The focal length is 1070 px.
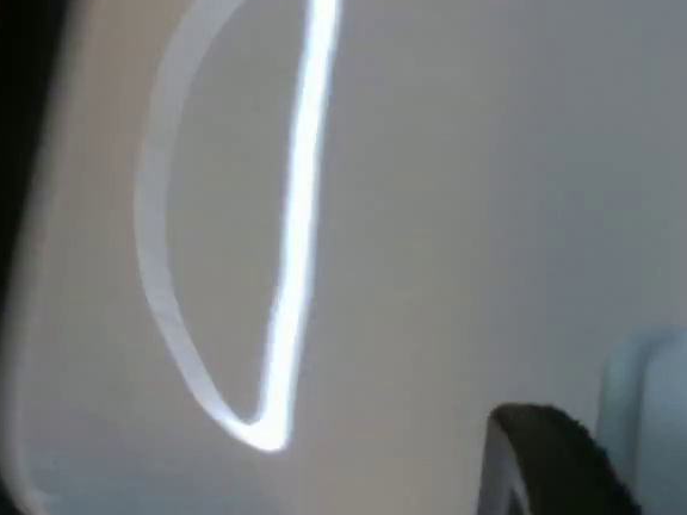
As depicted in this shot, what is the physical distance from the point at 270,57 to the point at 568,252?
94 mm

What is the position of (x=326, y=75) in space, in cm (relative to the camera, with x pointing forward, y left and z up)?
(29.4, 0.5, 5.0)

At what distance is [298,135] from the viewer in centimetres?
29.1

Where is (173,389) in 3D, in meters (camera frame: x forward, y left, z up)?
(0.275, 0.044, -0.034)

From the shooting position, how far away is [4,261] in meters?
0.294

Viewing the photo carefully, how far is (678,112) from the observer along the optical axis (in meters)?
0.279

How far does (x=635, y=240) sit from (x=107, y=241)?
5.25 inches

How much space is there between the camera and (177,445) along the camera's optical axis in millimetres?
271

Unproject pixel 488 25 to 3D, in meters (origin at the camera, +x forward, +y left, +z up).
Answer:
(0.290, -0.038, 0.062)

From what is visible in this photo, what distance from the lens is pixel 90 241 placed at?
0.282 meters

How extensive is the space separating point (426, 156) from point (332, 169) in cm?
2.5

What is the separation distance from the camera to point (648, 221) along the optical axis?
27.5cm

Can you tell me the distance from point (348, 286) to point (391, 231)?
1.8 centimetres

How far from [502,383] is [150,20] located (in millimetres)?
138

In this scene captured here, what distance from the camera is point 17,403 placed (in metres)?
0.260

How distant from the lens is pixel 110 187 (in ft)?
0.941

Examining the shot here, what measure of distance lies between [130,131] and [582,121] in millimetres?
119

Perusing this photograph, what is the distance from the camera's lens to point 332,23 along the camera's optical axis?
0.972 feet
